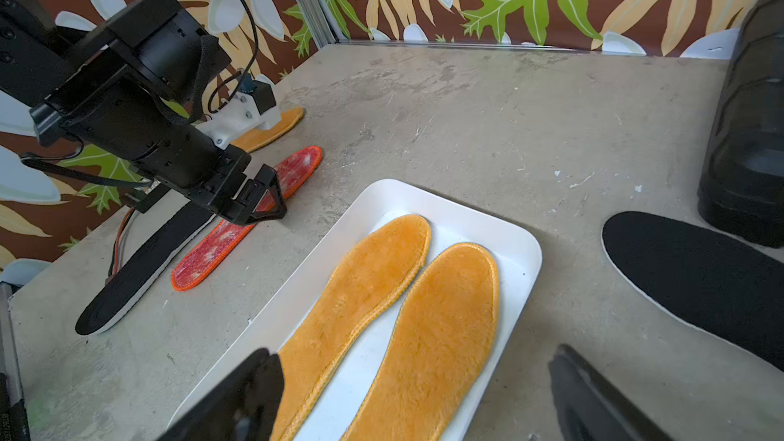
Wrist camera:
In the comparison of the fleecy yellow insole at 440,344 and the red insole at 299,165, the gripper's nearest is the fleecy yellow insole.
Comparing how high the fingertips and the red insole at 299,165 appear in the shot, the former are lower.
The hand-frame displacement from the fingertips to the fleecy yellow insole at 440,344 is 0.022 m right, 0.116 m down and 0.098 m forward.
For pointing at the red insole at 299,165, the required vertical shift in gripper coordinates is down.
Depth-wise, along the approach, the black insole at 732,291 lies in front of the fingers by 0.099 m.
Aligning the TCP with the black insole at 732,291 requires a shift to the right.
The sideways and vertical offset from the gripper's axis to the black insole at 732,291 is 0.224 m right and 0.066 m down.
